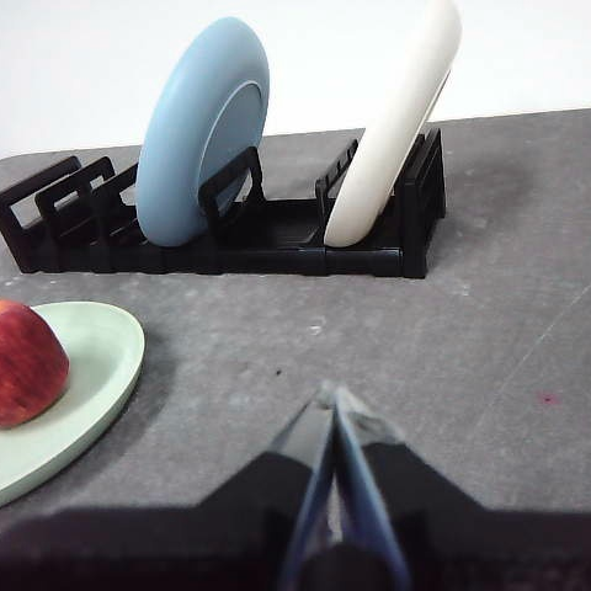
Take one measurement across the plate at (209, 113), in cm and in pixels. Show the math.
True size: about 18.3 cm
Opposite edges: (149, 240), (253, 32)
Size in pixels = sqrt((253 - 149)^2 + (240 - 32)^2) = 233 px
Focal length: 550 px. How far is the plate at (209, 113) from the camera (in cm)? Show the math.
Distance from the camera = focal length * true size / size in pixels = 550 * 18.3 / 233 = 43.2 cm
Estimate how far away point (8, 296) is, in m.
0.51
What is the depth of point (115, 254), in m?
0.51
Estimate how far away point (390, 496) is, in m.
0.08
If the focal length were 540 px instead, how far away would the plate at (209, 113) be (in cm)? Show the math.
Distance from the camera = focal length * true size / size in pixels = 540 * 18.3 / 233 = 42.4 cm
